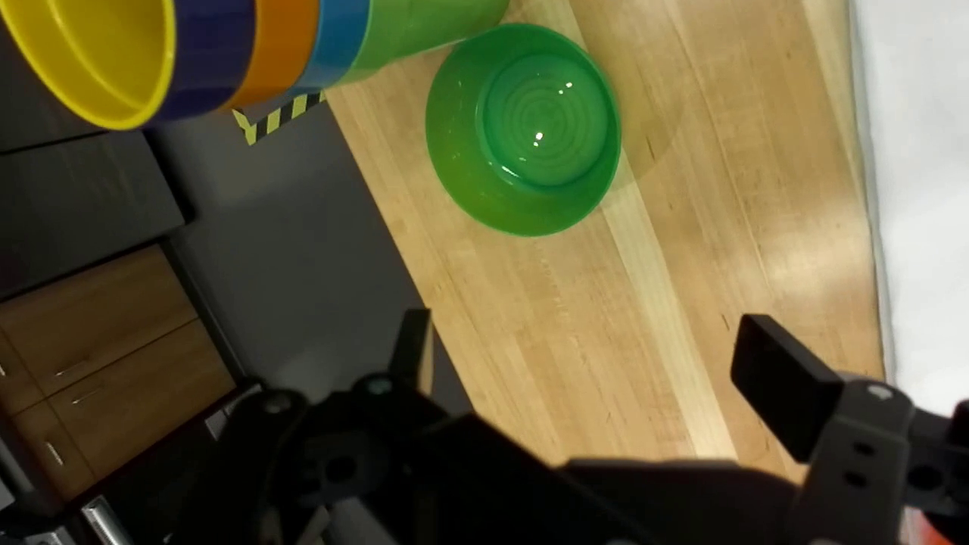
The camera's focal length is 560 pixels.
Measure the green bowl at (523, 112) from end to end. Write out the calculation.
Physical span ≈ 12.0 cm
Endpoints: (479, 35), (568, 226)
Span in pixels = √((568 − 479)² + (226 − 35)²) = 211 px
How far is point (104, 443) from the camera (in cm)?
192.9
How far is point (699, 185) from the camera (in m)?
0.329
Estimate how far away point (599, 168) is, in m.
0.336
